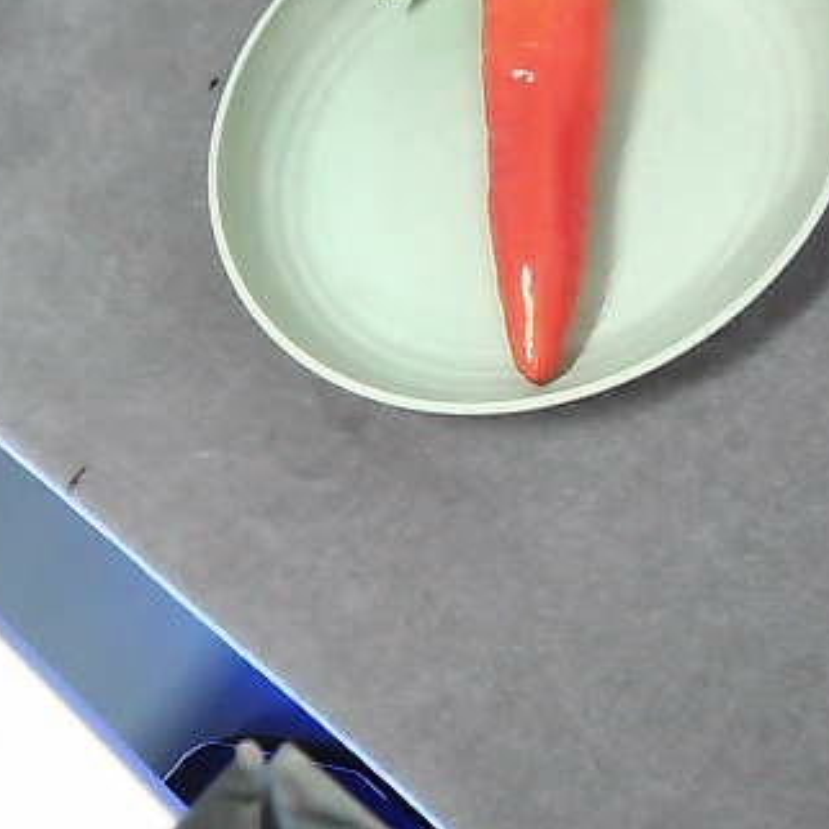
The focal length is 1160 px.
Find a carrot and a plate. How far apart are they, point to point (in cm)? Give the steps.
Carrot: pixel (541, 130), depth ≈ 34.6 cm
Plate: pixel (714, 178), depth ≈ 35.5 cm
Gap across the image ≈ 5.6 cm
Depth gap = 35.5 − 34.6 = 0.9 cm
Distance = √(gap across the image² + depth gap²) = √(5.6² + 0.9²) = 5.7 cm
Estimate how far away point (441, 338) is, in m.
0.372
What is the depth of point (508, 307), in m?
0.347
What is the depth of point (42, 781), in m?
0.387
